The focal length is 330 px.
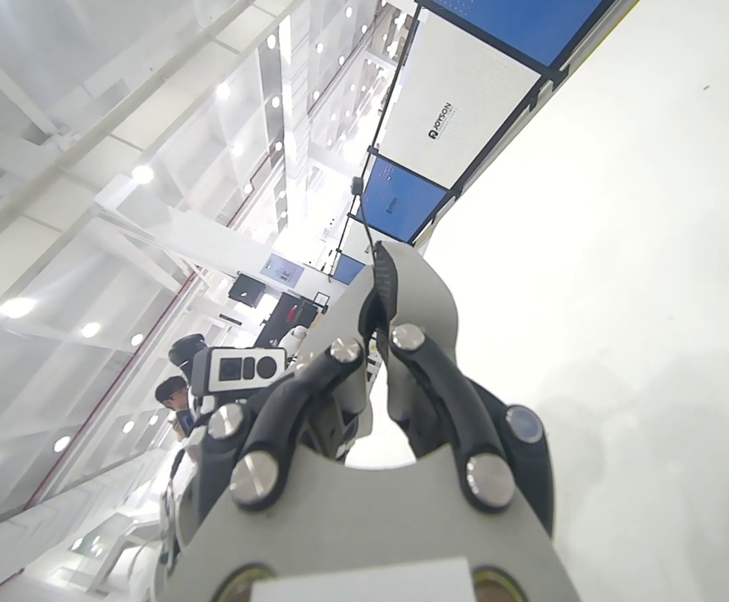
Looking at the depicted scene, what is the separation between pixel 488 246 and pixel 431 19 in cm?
238.0

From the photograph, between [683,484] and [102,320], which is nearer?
[683,484]

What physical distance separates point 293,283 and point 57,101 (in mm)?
4766

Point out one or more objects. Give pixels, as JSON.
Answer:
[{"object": "zip tie", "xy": [357, 187]}]

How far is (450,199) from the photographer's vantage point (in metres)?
3.31

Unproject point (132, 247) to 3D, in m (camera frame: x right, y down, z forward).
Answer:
(-4.812, -1.169, 6.617)

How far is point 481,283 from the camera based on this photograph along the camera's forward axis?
373mm

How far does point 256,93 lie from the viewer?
7.24m

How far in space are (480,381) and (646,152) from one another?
0.744ft

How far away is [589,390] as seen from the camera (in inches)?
7.09

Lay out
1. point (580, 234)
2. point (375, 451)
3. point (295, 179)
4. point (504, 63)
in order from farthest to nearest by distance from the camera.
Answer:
point (295, 179), point (504, 63), point (375, 451), point (580, 234)

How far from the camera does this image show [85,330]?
674.0 centimetres

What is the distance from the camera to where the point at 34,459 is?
23.582 feet

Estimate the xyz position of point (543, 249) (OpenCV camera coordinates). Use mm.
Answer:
(173, -50, 275)

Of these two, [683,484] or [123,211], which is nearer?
[683,484]

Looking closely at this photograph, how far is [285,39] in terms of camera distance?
6.90 m

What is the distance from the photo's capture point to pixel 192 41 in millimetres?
5845

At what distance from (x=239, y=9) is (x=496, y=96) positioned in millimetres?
7283
